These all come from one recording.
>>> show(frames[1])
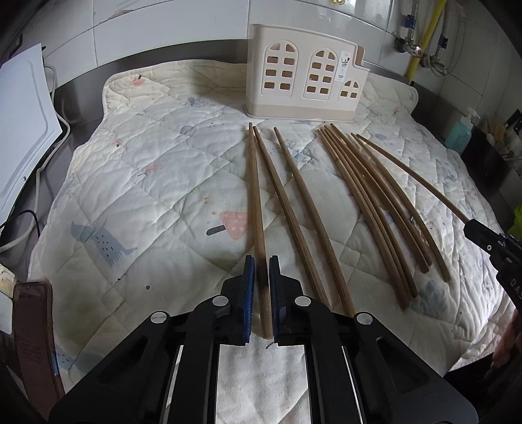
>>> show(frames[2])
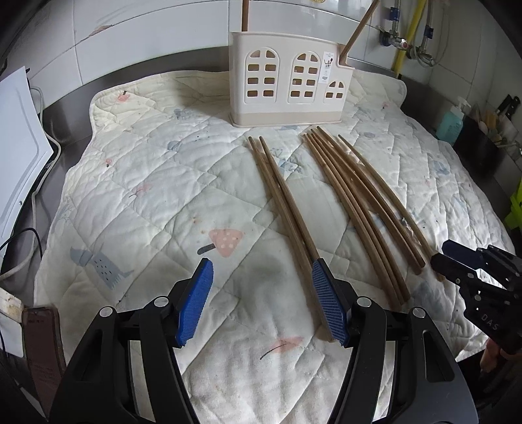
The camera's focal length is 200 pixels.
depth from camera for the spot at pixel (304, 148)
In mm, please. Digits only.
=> 247
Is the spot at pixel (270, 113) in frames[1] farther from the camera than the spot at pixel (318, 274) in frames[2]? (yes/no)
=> Yes
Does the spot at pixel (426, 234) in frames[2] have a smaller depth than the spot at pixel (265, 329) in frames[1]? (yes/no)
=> No
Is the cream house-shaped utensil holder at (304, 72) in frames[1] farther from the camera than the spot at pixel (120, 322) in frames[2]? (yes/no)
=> Yes
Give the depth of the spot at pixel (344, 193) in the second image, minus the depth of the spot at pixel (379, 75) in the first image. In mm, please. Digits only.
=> -157
